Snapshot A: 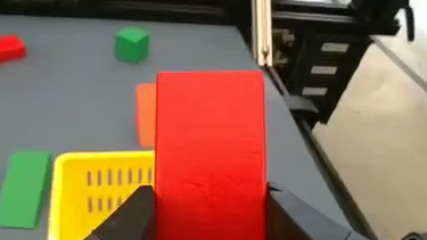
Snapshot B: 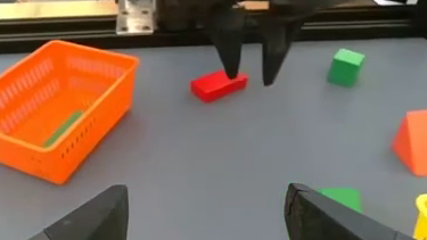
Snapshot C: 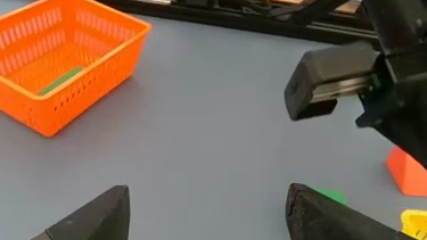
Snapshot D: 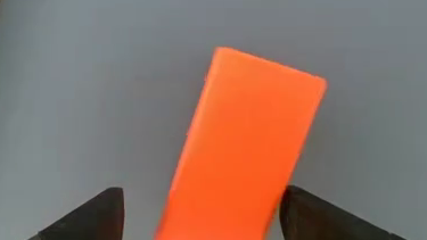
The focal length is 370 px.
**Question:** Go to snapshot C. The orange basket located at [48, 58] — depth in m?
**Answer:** 0.380

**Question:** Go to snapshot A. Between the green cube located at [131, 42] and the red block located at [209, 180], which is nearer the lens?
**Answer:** red block

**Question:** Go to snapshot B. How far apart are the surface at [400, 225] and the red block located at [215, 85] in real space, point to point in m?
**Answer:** 0.223

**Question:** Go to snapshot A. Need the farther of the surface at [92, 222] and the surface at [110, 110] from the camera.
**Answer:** surface at [110, 110]

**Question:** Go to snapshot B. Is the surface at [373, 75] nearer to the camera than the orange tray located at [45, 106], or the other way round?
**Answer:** orange tray located at [45, 106]

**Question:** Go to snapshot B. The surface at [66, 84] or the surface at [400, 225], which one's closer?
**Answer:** surface at [400, 225]

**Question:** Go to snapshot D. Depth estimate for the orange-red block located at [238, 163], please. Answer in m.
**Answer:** 0.103

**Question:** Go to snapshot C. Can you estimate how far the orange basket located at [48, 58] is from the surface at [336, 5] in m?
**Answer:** 0.367

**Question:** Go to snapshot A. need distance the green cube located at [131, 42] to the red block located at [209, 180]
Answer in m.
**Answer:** 0.347

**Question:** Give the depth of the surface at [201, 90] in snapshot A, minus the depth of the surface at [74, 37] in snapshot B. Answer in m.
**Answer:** -0.375

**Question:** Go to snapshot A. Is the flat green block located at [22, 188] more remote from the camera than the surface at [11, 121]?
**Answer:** Nope.

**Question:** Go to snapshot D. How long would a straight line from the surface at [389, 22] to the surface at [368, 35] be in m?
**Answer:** 0.007

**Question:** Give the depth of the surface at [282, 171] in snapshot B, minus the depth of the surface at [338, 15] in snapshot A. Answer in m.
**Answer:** -0.308

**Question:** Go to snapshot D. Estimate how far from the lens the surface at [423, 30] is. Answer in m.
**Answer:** 0.125

